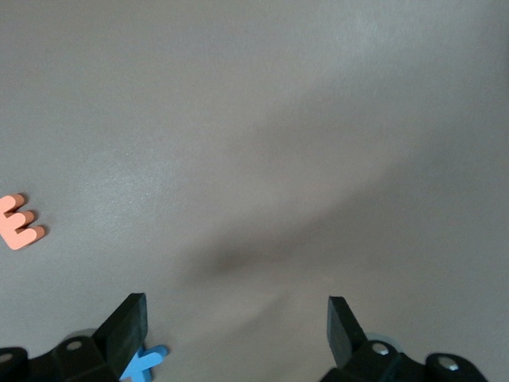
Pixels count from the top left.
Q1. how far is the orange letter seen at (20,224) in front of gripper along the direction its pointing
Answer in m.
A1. 0.028

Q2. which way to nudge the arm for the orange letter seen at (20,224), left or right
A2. left

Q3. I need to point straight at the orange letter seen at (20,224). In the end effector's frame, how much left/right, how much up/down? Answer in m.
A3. 0.136 left, 0.042 up

